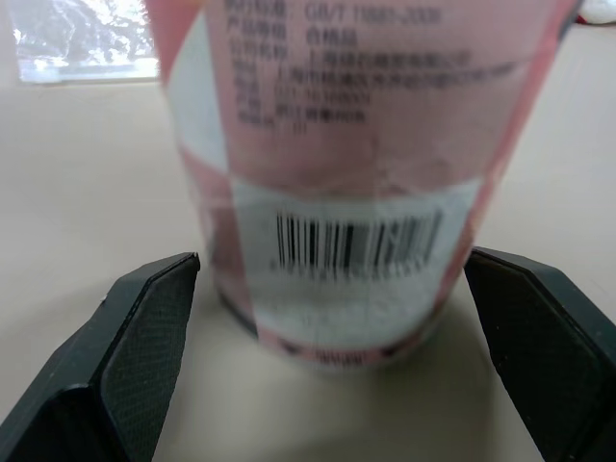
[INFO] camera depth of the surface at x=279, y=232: 6.1 centimetres
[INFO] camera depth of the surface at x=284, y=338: 8.3 centimetres
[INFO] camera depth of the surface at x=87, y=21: 20.3 centimetres
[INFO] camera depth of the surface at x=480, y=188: 6.2 centimetres
